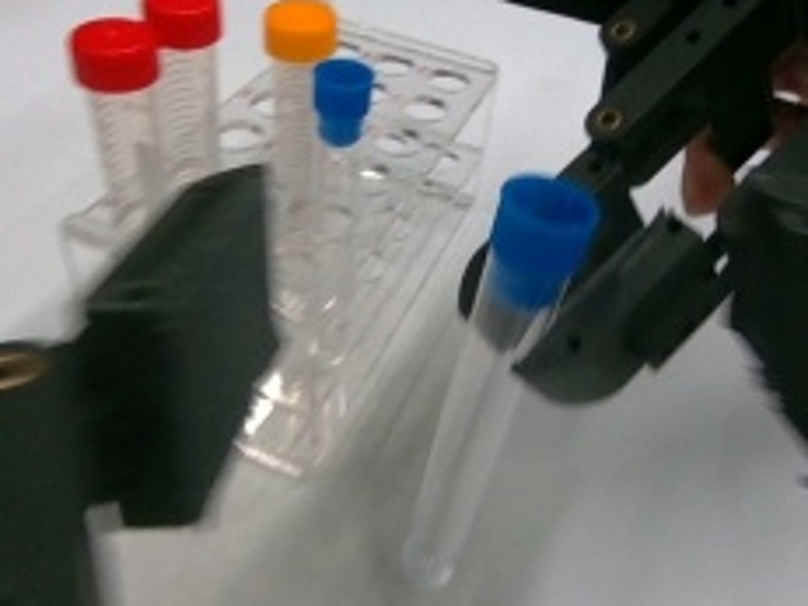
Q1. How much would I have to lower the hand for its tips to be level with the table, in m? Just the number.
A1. 0.142

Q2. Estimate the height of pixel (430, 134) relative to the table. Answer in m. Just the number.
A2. 0.068

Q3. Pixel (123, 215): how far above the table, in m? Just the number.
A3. 0.075

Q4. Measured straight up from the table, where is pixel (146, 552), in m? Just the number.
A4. 0.000

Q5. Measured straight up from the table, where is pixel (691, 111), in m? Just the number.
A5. 0.136

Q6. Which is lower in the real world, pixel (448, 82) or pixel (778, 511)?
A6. pixel (778, 511)

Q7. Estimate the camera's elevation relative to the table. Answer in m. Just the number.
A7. 0.216

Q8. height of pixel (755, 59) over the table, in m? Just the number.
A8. 0.146

